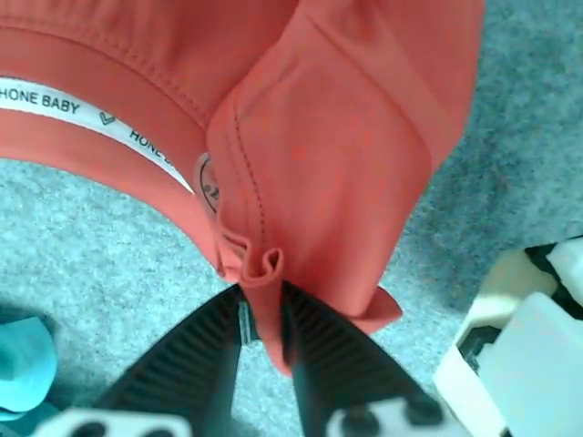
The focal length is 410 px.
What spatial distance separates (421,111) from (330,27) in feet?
0.128

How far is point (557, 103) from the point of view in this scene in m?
0.147

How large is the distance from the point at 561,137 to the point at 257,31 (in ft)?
0.380

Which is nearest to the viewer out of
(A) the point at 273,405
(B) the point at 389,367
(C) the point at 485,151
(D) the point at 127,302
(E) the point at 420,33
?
(B) the point at 389,367

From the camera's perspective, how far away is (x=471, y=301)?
0.177 meters

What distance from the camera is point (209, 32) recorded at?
0.132 m

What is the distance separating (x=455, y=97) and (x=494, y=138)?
30 mm

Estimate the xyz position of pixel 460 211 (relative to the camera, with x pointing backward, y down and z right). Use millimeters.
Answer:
(-162, -3, 67)

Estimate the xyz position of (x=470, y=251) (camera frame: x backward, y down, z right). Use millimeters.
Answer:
(-169, 14, 74)

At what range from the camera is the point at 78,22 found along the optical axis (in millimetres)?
127

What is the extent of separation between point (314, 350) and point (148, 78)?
9.9cm

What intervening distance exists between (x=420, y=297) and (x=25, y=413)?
18.2cm

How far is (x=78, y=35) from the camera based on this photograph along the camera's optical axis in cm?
12.8

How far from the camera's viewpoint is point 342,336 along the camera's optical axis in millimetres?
100

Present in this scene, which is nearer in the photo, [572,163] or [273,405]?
[572,163]

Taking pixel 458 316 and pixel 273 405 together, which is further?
pixel 273 405

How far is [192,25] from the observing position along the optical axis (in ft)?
0.428

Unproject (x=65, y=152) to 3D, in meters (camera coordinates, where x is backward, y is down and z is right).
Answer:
(-0.137, -0.022, -0.075)

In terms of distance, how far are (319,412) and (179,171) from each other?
9.2 cm

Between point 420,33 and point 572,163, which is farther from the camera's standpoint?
point 572,163

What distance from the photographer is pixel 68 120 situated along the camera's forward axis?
134 millimetres

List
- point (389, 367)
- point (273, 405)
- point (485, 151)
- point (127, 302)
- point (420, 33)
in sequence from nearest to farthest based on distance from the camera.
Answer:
point (389, 367) → point (420, 33) → point (485, 151) → point (127, 302) → point (273, 405)

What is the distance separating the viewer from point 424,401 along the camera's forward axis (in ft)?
0.256
